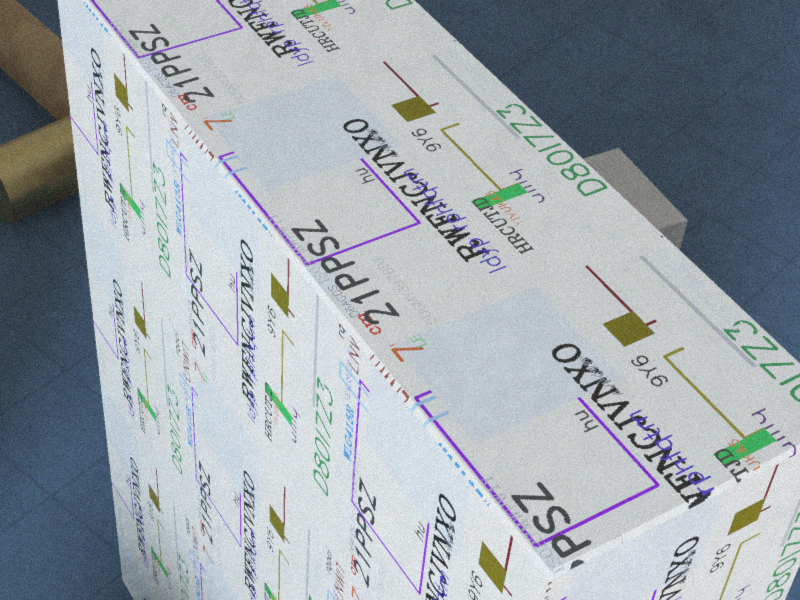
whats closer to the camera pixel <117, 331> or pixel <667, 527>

pixel <667, 527>

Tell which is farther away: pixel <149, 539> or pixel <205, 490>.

pixel <149, 539>

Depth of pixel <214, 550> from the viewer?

approximately 13.4 in

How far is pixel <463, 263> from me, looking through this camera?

approximately 9.5 in

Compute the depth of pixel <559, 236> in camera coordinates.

approximately 9.8 in

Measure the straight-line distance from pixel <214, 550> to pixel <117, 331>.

approximately 2.2 in

